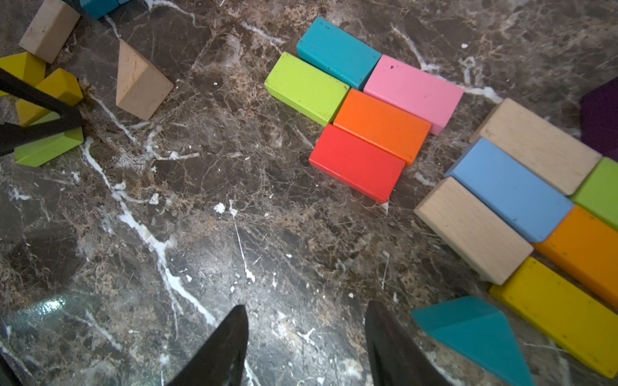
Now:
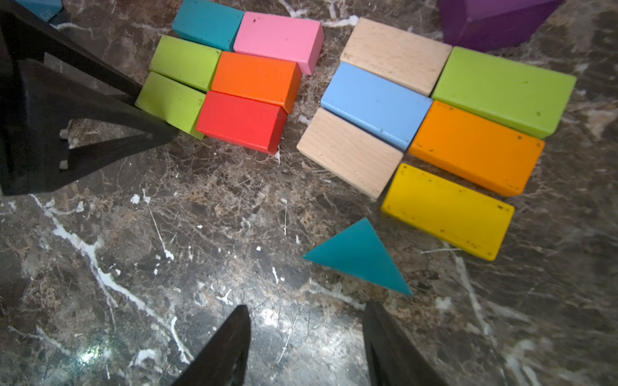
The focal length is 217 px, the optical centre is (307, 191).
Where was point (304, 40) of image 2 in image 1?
[445, 103]
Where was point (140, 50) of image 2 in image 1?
[248, 53]
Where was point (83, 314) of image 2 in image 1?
[142, 312]
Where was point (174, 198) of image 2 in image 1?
[265, 219]
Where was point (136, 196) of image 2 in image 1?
[221, 205]
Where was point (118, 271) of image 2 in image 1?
[189, 278]
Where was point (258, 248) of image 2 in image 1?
[350, 295]
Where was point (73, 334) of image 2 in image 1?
[128, 330]
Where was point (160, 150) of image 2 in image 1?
[256, 165]
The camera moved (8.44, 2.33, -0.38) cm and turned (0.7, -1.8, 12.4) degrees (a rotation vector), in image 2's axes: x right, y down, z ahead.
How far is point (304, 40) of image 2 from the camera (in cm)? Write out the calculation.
Same point in image 1: (445, 103)
Lens distortion: small, but non-square pixels can throw off triangulation
Estimated depth ≈ 14.6 cm
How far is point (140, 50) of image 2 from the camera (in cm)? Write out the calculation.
Same point in image 1: (248, 53)
Lens distortion: small, but non-square pixels can throw off triangulation
Estimated depth ≈ 19.9 cm
